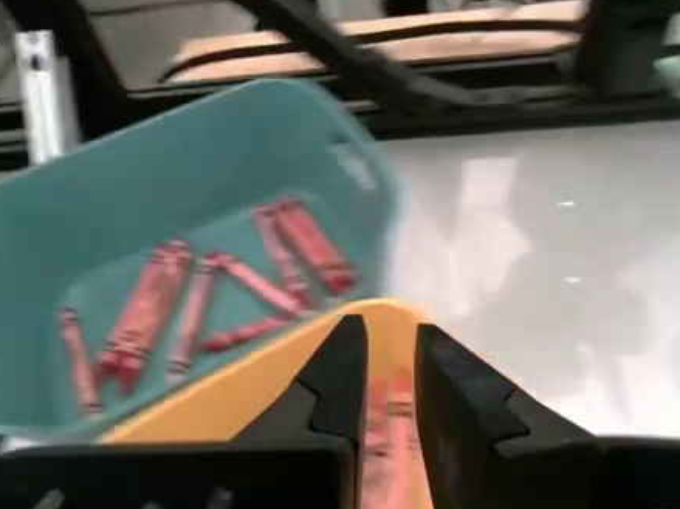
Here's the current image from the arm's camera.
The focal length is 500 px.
Q1. In a 180-degree rotated copy of this photo, is the gripper to the right of the red crayon at [84, 387]?
A1. No

Q2. Relative to the red crayon at [84, 387], does the gripper go away from or toward it when sliding slightly right in the camera's view?
A2. Away from

